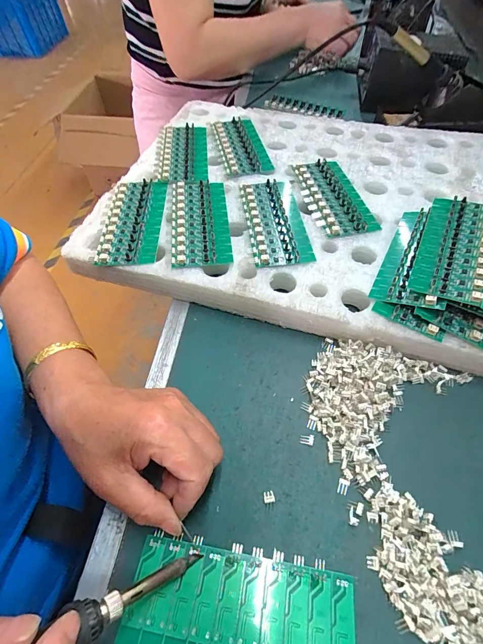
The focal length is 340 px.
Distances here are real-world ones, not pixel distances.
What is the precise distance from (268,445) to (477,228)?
0.284 m

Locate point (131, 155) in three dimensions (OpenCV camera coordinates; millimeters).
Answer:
(-433, -657, 1348)

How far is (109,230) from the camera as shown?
1.222ft

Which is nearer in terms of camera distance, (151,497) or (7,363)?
(151,497)

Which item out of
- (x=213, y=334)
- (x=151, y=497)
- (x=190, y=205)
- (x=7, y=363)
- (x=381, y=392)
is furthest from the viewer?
(x=190, y=205)

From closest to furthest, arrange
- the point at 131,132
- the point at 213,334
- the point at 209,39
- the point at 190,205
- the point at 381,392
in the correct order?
the point at 381,392, the point at 213,334, the point at 190,205, the point at 209,39, the point at 131,132

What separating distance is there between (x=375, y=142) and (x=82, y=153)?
133.4 cm

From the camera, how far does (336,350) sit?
1.023 feet

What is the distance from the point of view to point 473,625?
0.205 m

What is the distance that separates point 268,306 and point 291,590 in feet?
0.700

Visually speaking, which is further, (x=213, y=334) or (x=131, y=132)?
(x=131, y=132)

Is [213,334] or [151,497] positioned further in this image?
[213,334]

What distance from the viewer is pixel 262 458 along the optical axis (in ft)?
0.888

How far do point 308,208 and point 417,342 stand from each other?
0.191 m

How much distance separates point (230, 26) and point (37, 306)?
640 millimetres

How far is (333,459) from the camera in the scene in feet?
0.877

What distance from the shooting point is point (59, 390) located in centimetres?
24.5

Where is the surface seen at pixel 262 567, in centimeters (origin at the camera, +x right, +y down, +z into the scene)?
(1.4, 16.2, 22.5)

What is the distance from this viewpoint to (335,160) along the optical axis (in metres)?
0.458

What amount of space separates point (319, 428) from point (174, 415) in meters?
0.124

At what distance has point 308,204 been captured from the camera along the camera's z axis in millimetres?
393

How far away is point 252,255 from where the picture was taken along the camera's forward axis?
1.138 feet

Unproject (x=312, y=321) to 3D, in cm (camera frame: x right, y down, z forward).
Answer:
(6.6, 0.0, 31.7)
